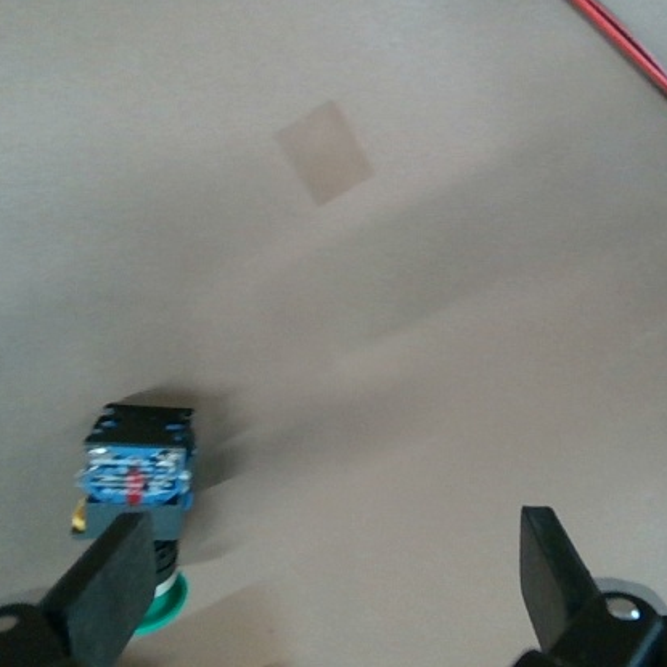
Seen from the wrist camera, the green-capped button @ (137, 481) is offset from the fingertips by 2.9 inches to the left.
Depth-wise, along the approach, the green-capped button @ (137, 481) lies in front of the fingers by 2.0 inches.
